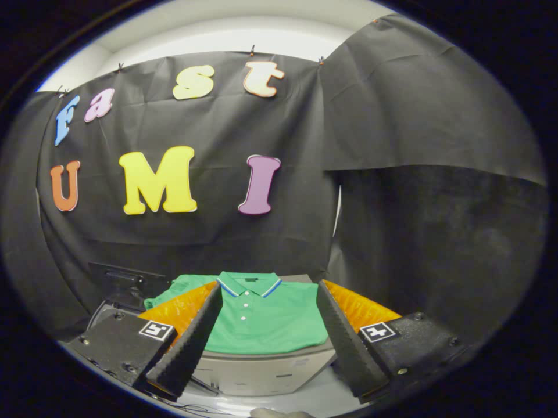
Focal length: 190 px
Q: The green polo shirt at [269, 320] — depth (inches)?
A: Close to 11in.
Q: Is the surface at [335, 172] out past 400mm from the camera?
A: yes
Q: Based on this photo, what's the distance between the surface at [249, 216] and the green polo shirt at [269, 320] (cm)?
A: Close to 56cm.
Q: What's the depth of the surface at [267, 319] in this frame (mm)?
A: About 294mm from the camera.
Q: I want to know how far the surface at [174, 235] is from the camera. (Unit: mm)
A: The depth is 726mm.
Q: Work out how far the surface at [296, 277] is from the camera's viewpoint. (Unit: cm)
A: Its depth is about 50cm.
